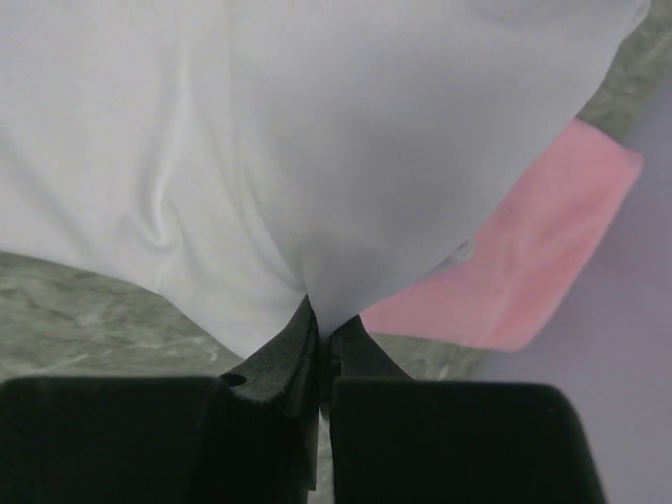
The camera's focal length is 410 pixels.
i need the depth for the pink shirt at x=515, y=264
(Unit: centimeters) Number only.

33.1

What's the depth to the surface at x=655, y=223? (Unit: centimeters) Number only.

34.6

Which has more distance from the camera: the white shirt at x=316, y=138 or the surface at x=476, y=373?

surface at x=476, y=373

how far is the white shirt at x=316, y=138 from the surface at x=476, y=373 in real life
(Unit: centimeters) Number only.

32.6

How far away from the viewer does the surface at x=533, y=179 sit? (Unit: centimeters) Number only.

30.5

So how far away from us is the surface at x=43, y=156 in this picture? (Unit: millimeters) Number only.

199

